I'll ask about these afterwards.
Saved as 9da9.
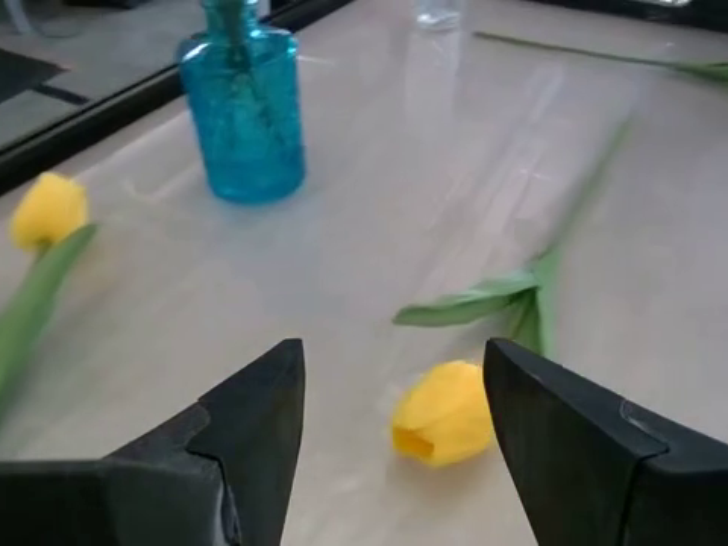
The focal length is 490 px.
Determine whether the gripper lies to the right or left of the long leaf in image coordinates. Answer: right
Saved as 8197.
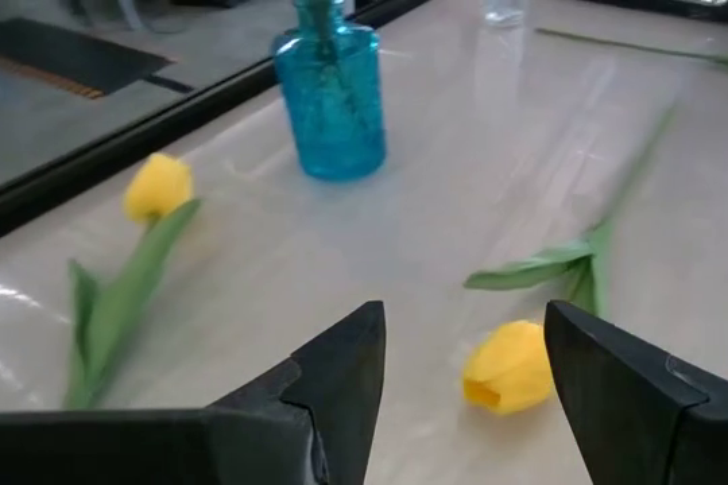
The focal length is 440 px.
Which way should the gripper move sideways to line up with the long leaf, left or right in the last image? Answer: left
